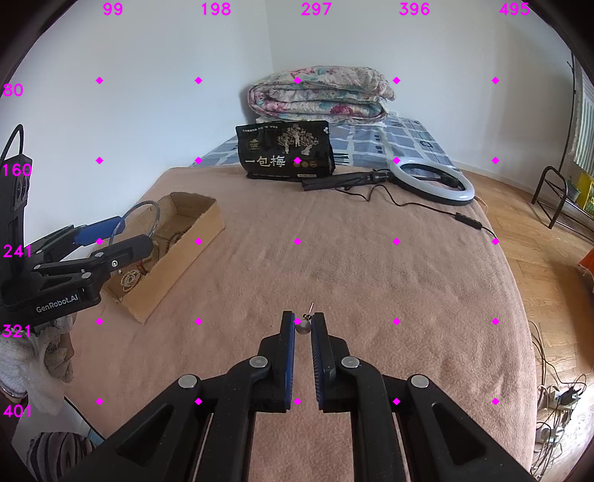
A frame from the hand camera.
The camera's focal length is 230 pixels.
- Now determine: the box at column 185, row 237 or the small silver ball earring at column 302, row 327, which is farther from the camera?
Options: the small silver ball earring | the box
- the box
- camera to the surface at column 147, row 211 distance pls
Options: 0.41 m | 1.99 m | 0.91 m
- 0.41 m
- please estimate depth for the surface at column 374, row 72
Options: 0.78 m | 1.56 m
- 0.78 m
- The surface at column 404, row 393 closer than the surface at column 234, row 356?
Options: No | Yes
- Yes
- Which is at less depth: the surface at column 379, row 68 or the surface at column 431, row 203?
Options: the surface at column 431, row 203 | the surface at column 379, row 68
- the surface at column 431, row 203
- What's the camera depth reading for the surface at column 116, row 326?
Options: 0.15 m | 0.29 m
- 0.29 m
